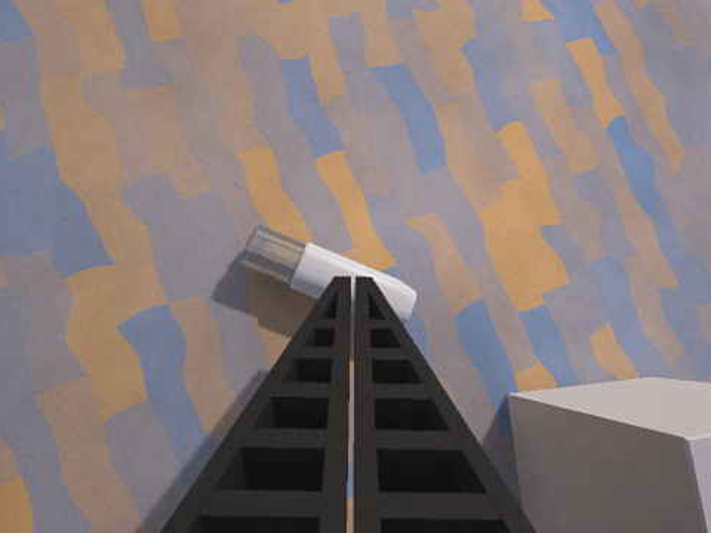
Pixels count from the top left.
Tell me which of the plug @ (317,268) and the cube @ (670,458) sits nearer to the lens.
cube
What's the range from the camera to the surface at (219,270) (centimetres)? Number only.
11.3
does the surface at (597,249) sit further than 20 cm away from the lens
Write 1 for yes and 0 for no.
0
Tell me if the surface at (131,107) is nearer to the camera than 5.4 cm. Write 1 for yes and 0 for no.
0
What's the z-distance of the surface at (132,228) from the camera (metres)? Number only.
0.110
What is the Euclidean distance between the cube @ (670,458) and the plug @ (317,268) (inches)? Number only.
3.3
